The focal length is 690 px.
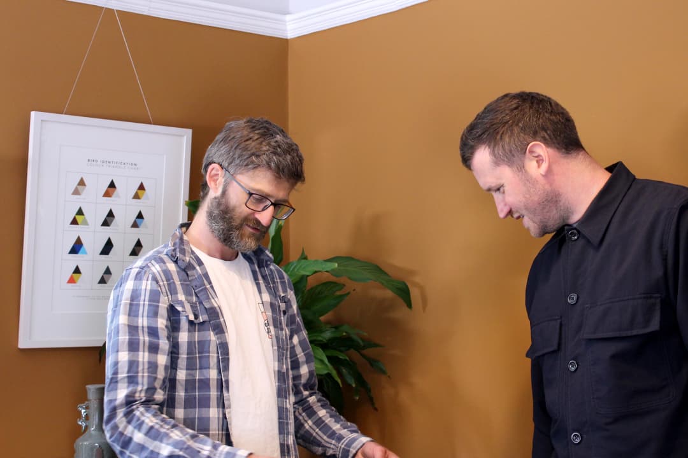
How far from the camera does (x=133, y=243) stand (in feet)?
9.10

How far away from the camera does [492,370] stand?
2553mm

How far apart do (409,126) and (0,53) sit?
63.6 inches

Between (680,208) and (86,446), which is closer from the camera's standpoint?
(680,208)

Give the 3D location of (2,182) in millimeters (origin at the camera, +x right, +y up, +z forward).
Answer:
(-1291, 177, 2607)

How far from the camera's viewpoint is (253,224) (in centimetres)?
196

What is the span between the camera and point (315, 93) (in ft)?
10.5

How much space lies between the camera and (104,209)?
107 inches

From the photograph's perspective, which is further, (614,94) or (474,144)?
(614,94)

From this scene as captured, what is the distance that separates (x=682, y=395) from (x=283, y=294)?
3.64 ft

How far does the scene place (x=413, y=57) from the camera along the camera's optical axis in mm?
2867

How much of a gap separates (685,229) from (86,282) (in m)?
2.09

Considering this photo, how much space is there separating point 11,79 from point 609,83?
219 centimetres

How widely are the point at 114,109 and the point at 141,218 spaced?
1.54ft

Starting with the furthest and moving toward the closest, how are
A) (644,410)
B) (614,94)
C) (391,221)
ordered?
(391,221) > (614,94) > (644,410)

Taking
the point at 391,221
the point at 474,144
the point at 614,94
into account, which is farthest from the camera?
the point at 391,221

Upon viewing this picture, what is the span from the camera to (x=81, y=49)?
9.16 feet

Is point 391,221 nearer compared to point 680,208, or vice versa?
point 680,208

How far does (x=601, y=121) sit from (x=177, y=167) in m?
1.67

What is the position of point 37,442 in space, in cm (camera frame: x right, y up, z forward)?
(-116, -80, 260)

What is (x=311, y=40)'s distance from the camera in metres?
3.23

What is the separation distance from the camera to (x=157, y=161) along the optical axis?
285 cm

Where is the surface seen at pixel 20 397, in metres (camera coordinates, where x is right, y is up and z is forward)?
(-1.21, -0.63, 2.58)
